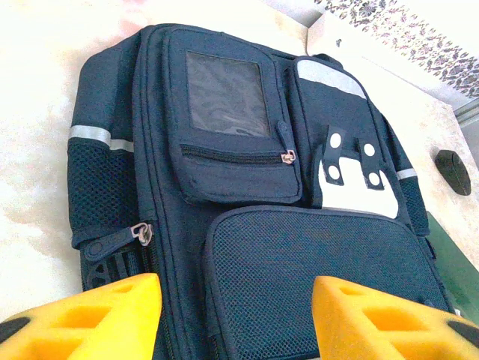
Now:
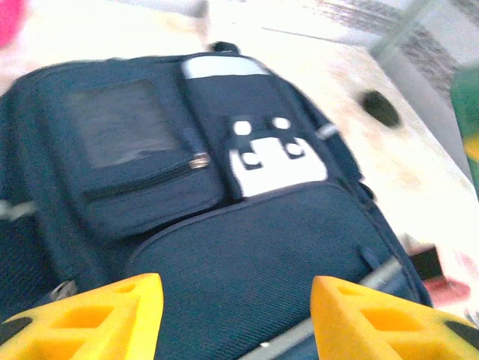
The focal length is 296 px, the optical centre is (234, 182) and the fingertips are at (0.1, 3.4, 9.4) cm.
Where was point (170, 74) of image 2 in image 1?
[278, 67]
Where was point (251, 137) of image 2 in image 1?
[340, 153]
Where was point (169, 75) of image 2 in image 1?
[278, 68]
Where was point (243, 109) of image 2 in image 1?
[338, 124]
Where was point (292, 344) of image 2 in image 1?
out of view
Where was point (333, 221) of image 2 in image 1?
[397, 259]
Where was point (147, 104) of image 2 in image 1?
[253, 87]
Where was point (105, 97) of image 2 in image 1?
[218, 67]
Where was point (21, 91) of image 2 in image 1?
[148, 36]
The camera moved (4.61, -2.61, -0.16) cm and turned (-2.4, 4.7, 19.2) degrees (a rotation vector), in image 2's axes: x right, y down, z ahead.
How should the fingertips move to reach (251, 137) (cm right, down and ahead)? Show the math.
In image 1: (340, 153)
Lens distortion: small
Corrected for the turn = (340, 153) rotated by (2.4, -4.7, -19.2) degrees = (297, 113)
Disparity in x = 297 − 251 = 46 px
Pixels from centre = 297 − 234 = 63 px
Depth = (focal length × move right − pixels from centre × move ahead) / disparity = (296 × 4.61 − 63 × (-0.16)) / 46 = (1364.56 − (-10.08)) / 46 = 1374.64 / 46 = 29.9 cm
Right of the camera = (x − centre x) × depth / focal length = (251 − 234) × 29.9 / 296 = 1.7 cm
Down from the camera = (y − centre y) × depth / focal length = (137 − 182) × 29.9 / 296 = -4.5 cm
From the fingertips = (right, down, depth) − fingertips = (1.7, -4.5, 29.9) − (0.1, 3.4, 9.4) = (1.6, -7.9, 20.5) cm
If I closed now, would that point be between the fingertips? no
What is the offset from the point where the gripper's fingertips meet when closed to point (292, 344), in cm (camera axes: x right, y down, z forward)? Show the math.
In image 1: out of view, so can't triangulate
Estimated depth ≈ 19.6 cm
Right of the camera ≈ 3.9 cm
Down from the camera ≈ 10.9 cm
From the fingertips = (right, down, depth) − fingertips = (3.9, 10.9, 19.6) − (0.1, 3.4, 9.4) = (3.8, 7.5, 10.2) cm
If I closed now, would that point be between the fingertips? no
